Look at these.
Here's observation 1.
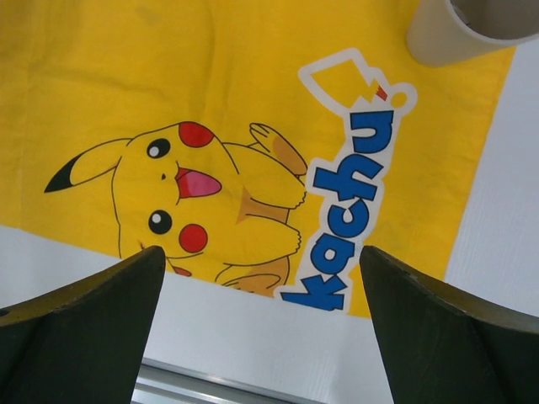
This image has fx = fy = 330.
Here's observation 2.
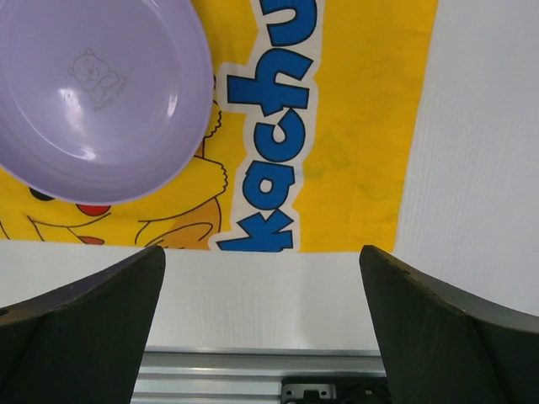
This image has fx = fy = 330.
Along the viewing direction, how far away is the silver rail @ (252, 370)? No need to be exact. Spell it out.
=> thirty-eight centimetres
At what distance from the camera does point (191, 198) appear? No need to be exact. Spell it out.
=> thirty centimetres
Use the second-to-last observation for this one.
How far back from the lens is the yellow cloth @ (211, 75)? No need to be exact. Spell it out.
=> thirty-five centimetres
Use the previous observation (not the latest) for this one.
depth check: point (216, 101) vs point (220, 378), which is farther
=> point (220, 378)
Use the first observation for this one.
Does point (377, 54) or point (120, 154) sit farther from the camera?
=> point (120, 154)
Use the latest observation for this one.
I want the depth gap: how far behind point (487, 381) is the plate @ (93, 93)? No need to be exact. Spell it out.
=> twenty centimetres
